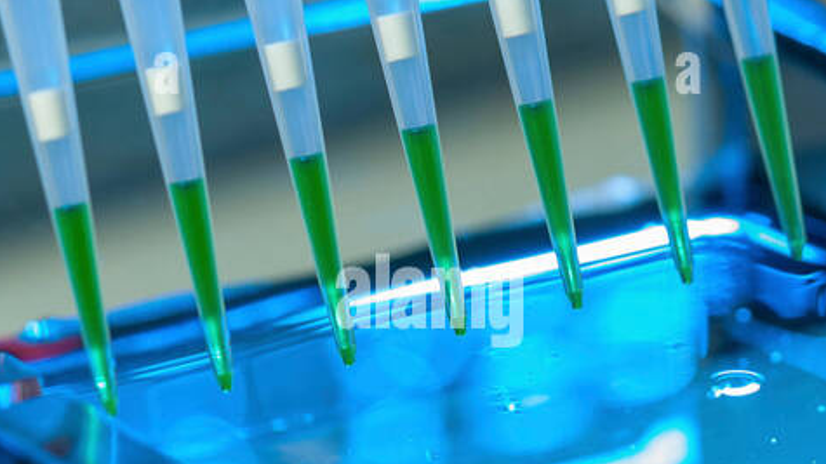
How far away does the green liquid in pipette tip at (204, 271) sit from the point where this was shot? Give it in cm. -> Somewhere near 31.2 centimetres.
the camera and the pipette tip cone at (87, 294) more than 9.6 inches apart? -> Yep
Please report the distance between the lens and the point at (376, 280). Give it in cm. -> About 36.3 centimetres from the camera.
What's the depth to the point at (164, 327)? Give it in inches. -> Looks like 14.0 inches.
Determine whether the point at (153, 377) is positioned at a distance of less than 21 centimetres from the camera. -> Nope
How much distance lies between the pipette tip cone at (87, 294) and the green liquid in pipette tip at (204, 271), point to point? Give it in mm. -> Roughly 9 millimetres in a straight line.
